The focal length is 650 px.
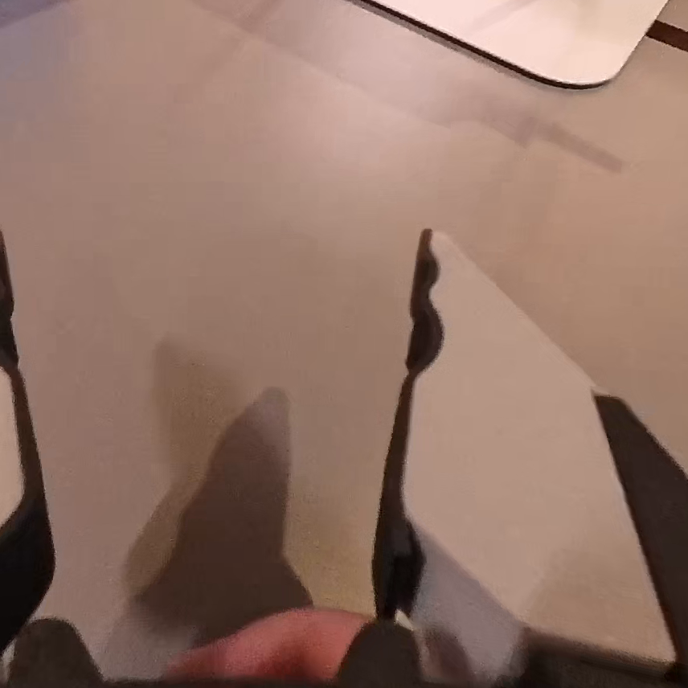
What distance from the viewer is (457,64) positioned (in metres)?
0.309

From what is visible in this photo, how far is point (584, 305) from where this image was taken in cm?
24.5

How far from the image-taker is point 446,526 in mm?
76

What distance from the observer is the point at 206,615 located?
0.527 feet

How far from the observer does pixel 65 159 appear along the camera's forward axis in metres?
0.225

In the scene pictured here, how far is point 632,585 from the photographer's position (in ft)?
0.244

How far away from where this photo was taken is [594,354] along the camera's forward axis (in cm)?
23.4

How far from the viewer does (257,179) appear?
0.242 metres

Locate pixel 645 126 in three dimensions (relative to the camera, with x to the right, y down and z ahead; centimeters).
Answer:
(12.6, -9.9, 31.1)

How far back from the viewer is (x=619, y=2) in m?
0.362
